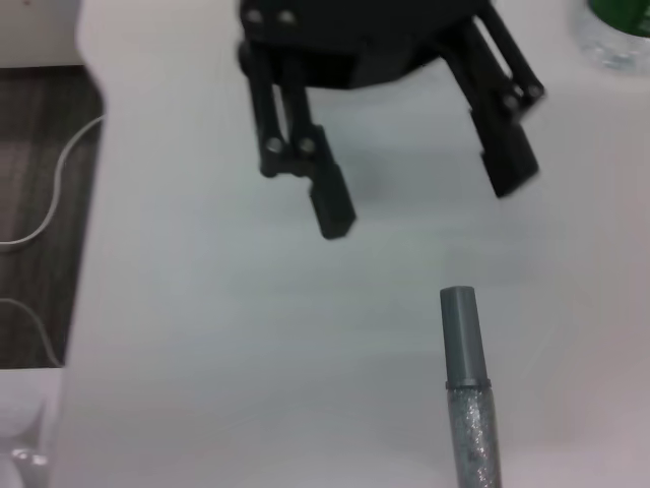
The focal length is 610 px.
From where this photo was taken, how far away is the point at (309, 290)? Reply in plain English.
That's 284 millimeters.
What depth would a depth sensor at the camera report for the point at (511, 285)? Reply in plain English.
Close to 282 millimeters.
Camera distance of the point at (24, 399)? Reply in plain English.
Approximately 759 millimeters.
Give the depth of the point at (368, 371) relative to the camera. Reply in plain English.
Roughly 265 millimeters.
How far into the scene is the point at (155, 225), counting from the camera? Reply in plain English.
I'd say 302 millimeters.
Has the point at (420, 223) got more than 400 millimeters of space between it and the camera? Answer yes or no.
No.
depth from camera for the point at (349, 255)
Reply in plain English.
292 millimeters or so.
